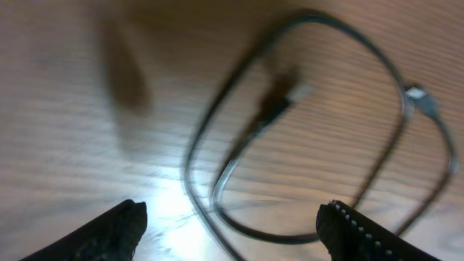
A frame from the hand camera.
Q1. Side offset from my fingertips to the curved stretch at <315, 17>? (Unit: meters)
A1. Roughly 0.048 m to the right for the curved stretch at <315, 17>.

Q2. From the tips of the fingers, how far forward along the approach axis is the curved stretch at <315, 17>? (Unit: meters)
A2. About 0.082 m.

